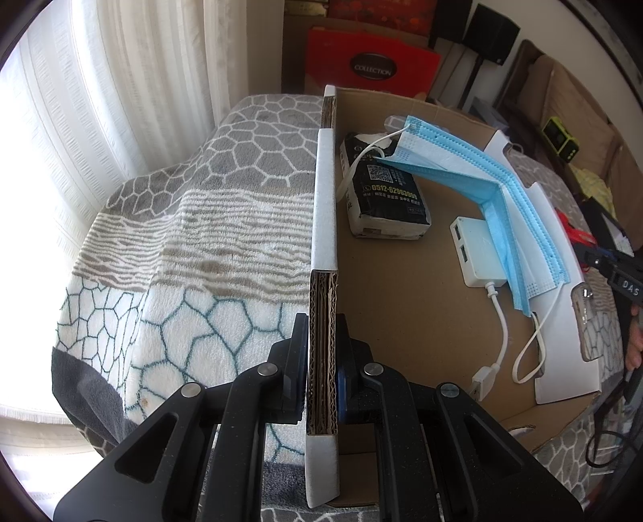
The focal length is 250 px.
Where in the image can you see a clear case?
(591, 321)

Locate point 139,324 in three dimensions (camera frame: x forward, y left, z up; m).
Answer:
(0.129, 0.120, -0.043)

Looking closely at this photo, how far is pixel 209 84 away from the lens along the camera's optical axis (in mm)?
249

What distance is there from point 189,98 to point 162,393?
34.8cm

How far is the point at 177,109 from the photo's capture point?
0.261 m

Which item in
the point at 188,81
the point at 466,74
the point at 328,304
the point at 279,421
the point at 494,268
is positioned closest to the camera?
the point at 279,421

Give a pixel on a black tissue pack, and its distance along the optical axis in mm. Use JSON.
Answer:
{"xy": [386, 193], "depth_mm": 155}

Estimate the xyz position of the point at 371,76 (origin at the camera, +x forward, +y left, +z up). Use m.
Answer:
(0.481, -0.127, 0.449)

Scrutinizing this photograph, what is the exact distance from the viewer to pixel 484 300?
0.148 m

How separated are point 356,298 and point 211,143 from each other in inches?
8.22

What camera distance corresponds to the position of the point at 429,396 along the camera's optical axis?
0.067 metres

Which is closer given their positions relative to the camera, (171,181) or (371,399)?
(371,399)

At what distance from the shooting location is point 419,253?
16.4cm

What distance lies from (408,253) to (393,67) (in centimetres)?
55.5

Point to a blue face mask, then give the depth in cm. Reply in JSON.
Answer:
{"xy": [474, 177], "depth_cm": 14.1}

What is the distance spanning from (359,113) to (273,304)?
0.171 metres

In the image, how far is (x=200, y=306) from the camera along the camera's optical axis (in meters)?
0.139

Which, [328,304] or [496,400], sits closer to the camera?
[328,304]

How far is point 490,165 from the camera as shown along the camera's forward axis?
0.137m

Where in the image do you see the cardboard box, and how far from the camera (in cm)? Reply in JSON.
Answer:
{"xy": [324, 225], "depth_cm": 9.5}

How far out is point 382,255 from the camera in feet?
0.528

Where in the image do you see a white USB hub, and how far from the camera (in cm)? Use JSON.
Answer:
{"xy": [480, 253], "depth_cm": 15.4}
